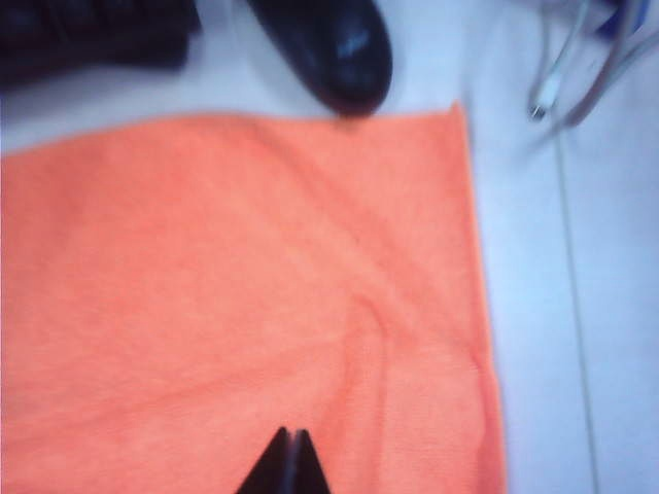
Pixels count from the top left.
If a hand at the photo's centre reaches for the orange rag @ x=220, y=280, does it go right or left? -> Left.
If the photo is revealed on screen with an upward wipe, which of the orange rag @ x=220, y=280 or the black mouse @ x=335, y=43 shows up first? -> The orange rag.
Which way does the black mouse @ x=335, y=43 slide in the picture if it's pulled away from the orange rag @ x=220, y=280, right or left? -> Right.
